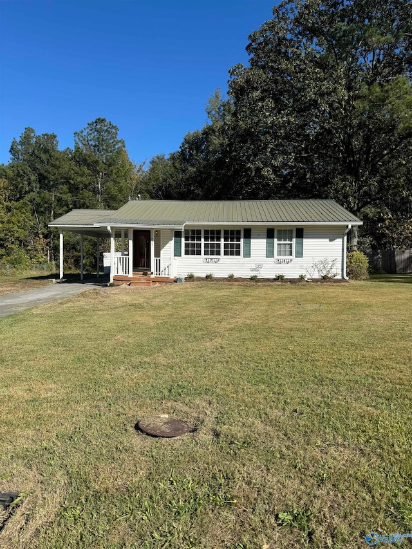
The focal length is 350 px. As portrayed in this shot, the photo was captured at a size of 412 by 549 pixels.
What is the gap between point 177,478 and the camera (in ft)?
7.57

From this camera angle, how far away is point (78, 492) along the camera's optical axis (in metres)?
2.21

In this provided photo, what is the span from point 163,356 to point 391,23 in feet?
77.8

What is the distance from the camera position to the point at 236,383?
3857 millimetres

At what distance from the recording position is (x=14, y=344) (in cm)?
553

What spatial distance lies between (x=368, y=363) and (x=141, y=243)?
564 inches

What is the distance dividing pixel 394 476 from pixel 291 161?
20.4 metres

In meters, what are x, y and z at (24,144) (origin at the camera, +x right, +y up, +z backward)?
(-18.64, 13.38, -35.50)

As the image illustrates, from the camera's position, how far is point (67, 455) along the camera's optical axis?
257cm

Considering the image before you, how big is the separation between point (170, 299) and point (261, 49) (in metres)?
18.8

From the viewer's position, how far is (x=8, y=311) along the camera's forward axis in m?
8.73

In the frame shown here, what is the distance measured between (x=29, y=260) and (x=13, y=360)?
74.1 feet

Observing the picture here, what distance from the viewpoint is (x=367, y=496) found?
6.97 ft

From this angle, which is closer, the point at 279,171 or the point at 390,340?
the point at 390,340

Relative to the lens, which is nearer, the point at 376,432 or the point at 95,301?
the point at 376,432

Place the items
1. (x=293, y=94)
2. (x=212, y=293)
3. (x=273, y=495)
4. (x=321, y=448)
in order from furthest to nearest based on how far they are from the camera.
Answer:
(x=293, y=94) → (x=212, y=293) → (x=321, y=448) → (x=273, y=495)

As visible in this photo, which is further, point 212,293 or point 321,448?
point 212,293

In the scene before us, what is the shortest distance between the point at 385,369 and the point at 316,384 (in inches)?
43.1

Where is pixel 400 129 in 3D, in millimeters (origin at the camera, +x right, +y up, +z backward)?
(10169, 7589, -18078)

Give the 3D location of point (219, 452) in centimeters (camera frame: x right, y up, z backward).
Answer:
(10, -134, -259)

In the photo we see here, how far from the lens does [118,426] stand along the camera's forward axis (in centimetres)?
296

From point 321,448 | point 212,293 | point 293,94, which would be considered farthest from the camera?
point 293,94

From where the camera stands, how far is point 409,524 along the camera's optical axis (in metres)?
1.93
